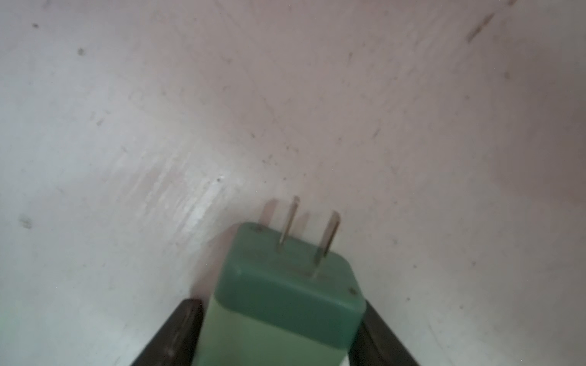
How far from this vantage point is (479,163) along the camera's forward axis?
3.44 inches

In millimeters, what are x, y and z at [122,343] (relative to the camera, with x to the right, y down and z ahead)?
(-66, 58, 100)

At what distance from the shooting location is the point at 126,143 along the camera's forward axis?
8.3 centimetres

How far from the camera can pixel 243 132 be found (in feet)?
0.273

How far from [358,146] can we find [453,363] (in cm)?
8.7

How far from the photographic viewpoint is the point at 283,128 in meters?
0.083

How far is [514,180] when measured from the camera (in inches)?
3.50

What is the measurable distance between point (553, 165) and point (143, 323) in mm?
153

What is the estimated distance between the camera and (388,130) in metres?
0.084

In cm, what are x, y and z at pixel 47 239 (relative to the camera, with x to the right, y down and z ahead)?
(-8.8, 1.9, 8.9)

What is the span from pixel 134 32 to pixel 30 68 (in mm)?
36

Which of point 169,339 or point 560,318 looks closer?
point 169,339

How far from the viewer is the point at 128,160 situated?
0.084 metres

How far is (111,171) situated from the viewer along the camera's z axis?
84 mm

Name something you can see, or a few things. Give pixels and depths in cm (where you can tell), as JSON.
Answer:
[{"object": "worktop", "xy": [123, 98], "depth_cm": 7.9}, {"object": "green plug", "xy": [278, 324]}]

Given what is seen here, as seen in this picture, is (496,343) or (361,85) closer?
(361,85)

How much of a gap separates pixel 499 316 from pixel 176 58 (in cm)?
14.0
